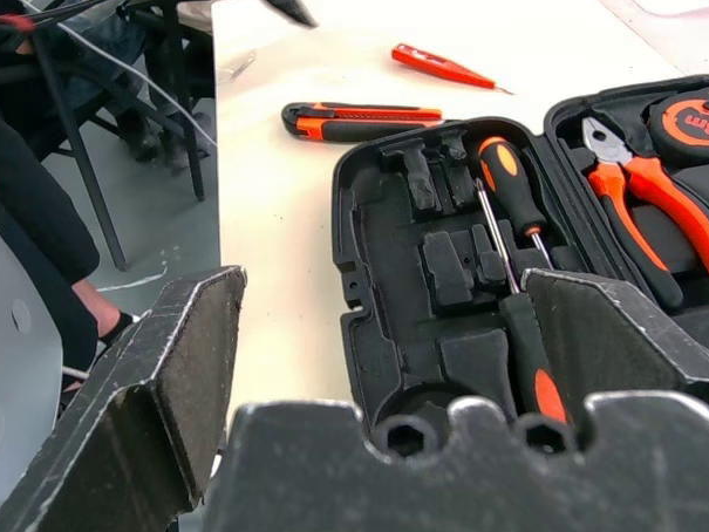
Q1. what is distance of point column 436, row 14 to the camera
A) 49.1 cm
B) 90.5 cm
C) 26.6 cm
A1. A

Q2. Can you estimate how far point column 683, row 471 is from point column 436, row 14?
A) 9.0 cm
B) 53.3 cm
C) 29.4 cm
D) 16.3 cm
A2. B

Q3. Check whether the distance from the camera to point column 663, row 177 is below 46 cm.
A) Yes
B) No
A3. A

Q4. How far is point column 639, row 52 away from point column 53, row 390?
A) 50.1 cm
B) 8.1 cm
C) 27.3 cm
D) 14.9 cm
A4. A

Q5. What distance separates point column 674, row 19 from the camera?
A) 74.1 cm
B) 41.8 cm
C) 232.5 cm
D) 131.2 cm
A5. B

